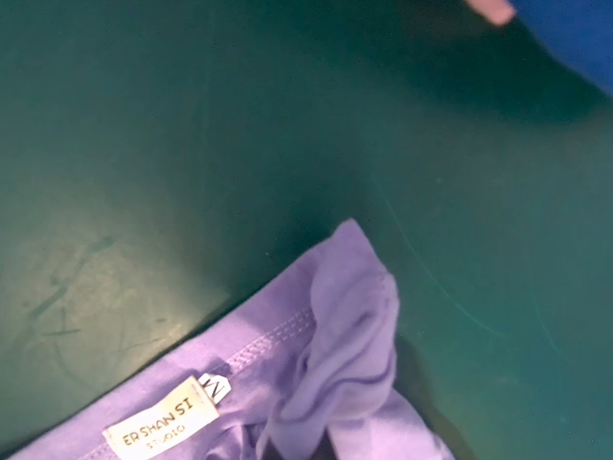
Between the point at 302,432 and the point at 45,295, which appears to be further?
the point at 45,295

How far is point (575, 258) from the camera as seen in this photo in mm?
133

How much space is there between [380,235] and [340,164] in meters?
0.028

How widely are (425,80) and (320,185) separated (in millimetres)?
45

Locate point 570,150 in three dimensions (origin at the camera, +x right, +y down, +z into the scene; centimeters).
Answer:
(9.6, -2.7, 12.1)

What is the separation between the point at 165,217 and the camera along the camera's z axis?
0.102 metres

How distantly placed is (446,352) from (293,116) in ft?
0.345

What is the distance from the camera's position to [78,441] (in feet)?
0.371

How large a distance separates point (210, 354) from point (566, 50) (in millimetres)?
130

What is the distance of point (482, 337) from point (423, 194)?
6.5cm

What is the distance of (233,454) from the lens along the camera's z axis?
0.404 feet

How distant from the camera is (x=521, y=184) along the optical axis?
12.1cm

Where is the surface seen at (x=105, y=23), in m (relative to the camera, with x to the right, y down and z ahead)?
(-0.055, -0.052, 0.088)

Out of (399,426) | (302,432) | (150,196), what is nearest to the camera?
(302,432)

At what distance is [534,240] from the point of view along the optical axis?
0.418ft

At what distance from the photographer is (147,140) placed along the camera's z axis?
0.315ft

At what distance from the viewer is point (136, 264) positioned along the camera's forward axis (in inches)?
4.08

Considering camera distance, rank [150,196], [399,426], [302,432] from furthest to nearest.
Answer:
[399,426]
[150,196]
[302,432]

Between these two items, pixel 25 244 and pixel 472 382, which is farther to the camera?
pixel 472 382

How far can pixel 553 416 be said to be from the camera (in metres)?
0.152

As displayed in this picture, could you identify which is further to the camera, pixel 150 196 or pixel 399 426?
pixel 399 426

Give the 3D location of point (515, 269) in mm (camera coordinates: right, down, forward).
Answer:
(82, 15, 129)

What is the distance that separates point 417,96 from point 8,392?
165mm
